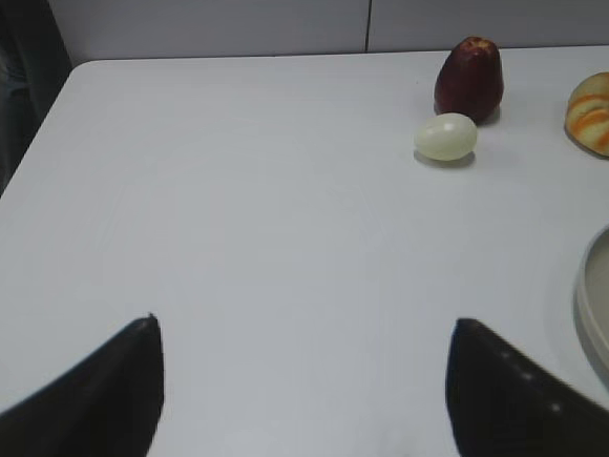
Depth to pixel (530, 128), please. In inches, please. Maybe 22.8in.
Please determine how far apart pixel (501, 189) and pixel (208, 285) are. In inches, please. Straight line: 11.7in.
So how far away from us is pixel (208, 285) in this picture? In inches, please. Roughly 17.1in.
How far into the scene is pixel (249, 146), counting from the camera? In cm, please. Approximately 56.4cm.
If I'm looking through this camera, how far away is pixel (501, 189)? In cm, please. Estimated at 51.2cm.
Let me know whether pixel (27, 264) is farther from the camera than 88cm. no
